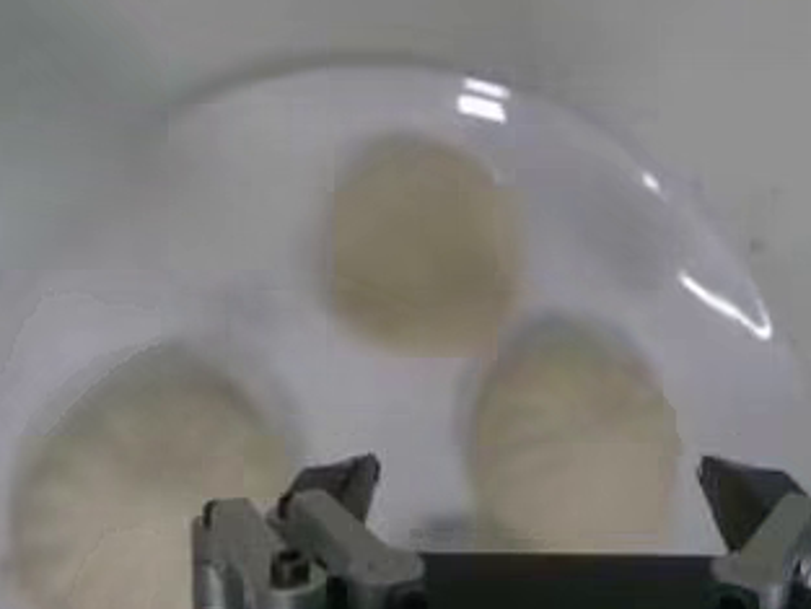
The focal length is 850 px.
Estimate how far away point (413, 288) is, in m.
0.320
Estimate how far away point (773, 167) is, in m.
0.384
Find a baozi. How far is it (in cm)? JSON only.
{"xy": [571, 428], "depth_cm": 32.8}
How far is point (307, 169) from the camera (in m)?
0.314
